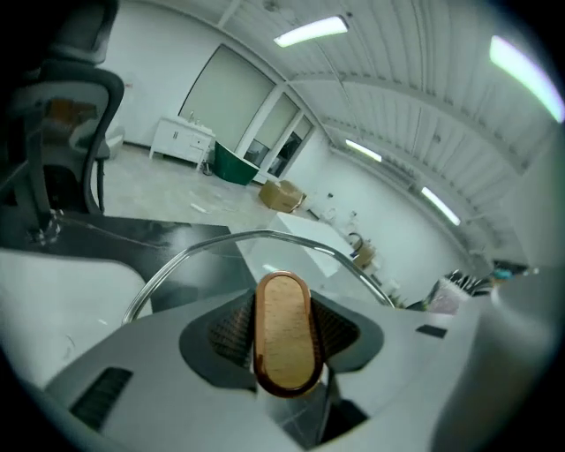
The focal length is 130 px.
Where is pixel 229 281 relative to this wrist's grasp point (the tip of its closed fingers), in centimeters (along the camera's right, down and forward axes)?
(-10.4, 5.2, 11.8)

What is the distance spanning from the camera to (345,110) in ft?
7.70

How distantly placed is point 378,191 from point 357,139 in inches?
67.82

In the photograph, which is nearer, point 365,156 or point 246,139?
point 246,139

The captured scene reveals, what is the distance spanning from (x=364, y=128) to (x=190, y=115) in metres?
3.82

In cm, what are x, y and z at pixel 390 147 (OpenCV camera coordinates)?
(247.6, -174.1, 228.4)

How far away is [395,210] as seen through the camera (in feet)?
10.67

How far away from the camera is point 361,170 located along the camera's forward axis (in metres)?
3.90

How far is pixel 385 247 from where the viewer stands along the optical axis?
11.129ft

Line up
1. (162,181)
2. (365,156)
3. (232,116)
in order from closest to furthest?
(162,181) < (232,116) < (365,156)

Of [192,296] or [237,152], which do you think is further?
[237,152]

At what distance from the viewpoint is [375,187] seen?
3.64m

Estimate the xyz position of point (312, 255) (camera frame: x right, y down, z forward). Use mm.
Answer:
(235, 235, 971)

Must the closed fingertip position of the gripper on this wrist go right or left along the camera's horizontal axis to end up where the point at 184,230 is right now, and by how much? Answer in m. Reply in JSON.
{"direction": "left", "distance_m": 0.217}

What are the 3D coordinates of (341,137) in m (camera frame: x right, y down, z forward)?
(1.898, -2.780, 3.608)

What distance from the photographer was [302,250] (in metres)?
1.00

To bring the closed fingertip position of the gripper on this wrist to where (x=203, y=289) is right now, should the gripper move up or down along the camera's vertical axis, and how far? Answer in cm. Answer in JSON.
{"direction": "down", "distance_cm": 5.1}

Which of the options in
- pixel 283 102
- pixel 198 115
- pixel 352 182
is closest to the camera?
pixel 198 115

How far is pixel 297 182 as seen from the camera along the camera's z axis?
4.72 meters

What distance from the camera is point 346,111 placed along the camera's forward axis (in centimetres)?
236.2

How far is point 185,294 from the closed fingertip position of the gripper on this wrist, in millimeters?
168

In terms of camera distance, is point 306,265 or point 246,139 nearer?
point 306,265

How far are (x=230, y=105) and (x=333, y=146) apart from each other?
3647mm

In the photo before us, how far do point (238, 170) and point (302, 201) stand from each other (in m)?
2.44

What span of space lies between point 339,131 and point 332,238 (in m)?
3.37

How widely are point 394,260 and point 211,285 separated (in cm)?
466.5

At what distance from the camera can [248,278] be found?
26.0cm
